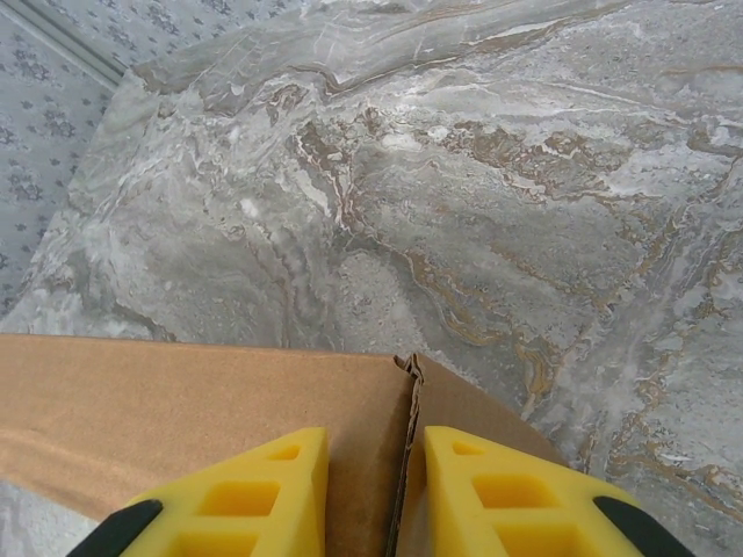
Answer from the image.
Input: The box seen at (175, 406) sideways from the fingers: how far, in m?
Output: Roughly 0.056 m left.
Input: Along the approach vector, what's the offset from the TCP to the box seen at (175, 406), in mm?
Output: Close to 29 mm.
